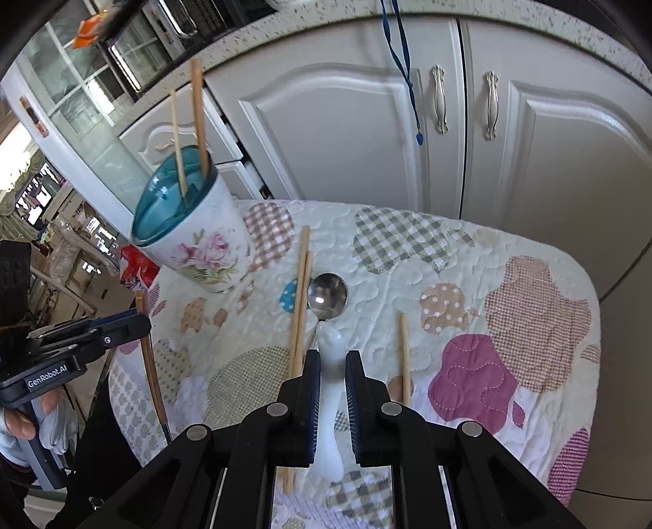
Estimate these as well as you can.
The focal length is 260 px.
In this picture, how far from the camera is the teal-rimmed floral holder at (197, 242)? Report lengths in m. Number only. 0.230
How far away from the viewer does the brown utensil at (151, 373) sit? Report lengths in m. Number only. 0.173
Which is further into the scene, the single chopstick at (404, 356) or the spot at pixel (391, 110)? spot at pixel (391, 110)
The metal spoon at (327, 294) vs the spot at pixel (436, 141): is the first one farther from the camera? No.
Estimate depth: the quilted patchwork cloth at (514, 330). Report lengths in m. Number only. 0.177
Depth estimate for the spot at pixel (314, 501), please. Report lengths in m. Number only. 0.142
